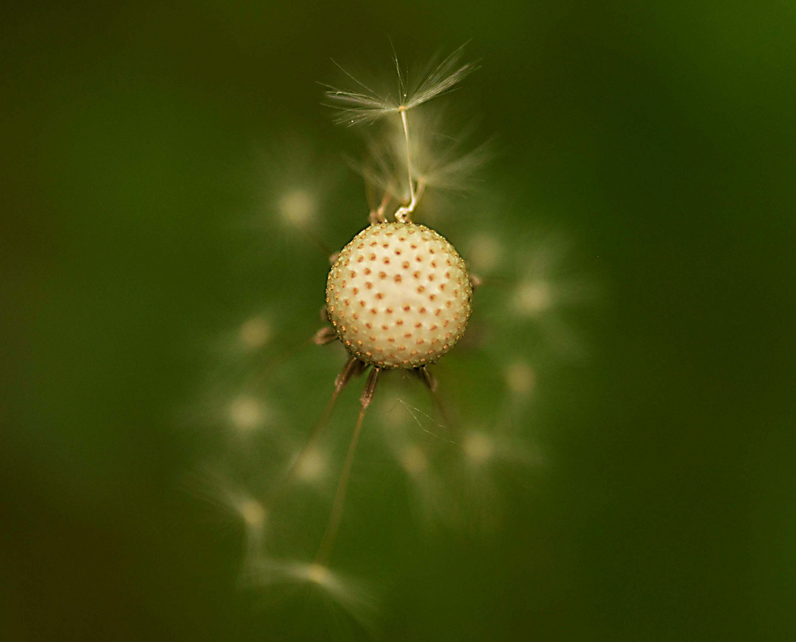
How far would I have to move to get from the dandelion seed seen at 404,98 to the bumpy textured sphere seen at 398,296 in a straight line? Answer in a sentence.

It comes to 1.6 cm.

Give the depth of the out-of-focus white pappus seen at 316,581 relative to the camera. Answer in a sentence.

The out-of-focus white pappus seen at 316,581 sits about 5.8 cm away.

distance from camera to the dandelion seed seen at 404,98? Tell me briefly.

Maybe 5.4 cm.

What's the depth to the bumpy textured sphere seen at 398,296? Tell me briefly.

Somewhere near 4.6 cm.

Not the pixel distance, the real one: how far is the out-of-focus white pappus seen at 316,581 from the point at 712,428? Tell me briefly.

roughly 3.3 cm

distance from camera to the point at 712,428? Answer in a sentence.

The camera is 5.9 cm from the point at 712,428.

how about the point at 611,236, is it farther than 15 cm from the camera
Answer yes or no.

No.

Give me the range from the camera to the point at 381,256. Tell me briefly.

Maybe 4.6 cm.

